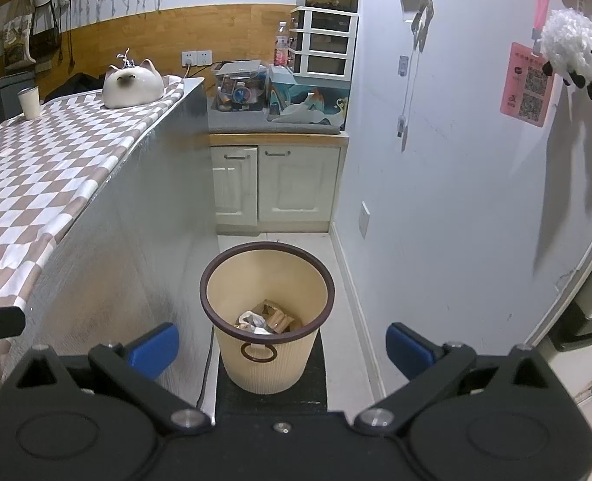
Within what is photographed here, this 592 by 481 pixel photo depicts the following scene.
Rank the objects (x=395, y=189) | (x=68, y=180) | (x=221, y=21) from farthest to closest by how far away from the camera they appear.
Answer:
(x=221, y=21) → (x=395, y=189) → (x=68, y=180)

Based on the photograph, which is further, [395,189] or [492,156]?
[395,189]

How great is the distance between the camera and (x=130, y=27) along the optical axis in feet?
4.397

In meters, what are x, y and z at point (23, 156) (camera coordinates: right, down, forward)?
(-0.560, -0.179, 0.471)

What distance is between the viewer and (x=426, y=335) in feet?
2.220

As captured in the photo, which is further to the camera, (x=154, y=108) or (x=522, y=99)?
(x=154, y=108)

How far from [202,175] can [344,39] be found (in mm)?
766

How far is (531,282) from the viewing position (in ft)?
1.198

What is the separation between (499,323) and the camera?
1.415ft

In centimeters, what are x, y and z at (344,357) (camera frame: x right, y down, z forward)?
(17.0, 40.2, 105.0)

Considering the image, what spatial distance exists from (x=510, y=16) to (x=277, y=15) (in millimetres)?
1470

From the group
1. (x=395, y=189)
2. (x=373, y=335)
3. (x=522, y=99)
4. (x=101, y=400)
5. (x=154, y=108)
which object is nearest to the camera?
(x=101, y=400)

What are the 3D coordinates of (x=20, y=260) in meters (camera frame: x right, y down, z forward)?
(-0.274, 0.019, 0.234)

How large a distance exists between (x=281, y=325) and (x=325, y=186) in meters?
0.861

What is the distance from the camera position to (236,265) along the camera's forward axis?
67.0 centimetres

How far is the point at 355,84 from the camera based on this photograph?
3.766 ft

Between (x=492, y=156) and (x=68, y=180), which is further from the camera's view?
(x=492, y=156)

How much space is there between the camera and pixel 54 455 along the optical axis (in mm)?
34

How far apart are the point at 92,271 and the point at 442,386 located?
388mm

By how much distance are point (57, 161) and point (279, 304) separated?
0.577 m

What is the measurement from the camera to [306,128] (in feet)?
4.207

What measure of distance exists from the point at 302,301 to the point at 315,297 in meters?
0.062

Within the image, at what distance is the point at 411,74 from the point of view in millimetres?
707
